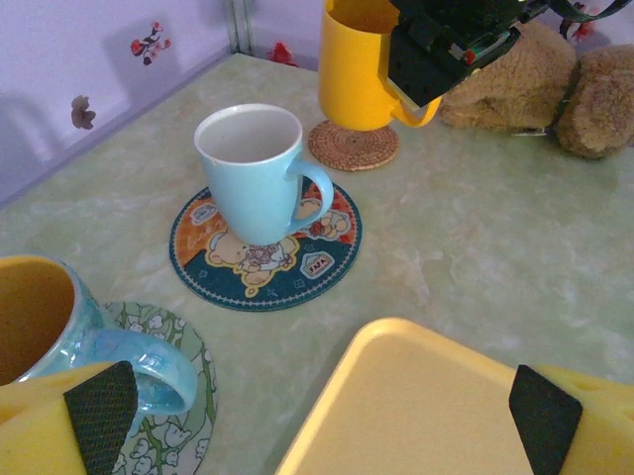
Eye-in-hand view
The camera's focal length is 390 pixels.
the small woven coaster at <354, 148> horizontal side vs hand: right
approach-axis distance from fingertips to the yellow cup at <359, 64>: 26 cm
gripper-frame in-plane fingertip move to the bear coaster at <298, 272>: 2 cm to the left, 12 cm down
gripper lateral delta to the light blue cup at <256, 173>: 5 cm to the left
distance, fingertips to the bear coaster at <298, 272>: 24 cm
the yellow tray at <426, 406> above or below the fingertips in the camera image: below
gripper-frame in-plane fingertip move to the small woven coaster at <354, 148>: 3 cm to the right, 6 cm down
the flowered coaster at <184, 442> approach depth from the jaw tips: 8 cm
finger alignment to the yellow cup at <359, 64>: 3 cm to the right, 4 cm up
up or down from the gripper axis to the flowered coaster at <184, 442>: down
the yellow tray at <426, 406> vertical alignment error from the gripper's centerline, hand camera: 15 cm down
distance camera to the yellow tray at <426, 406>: 26 cm
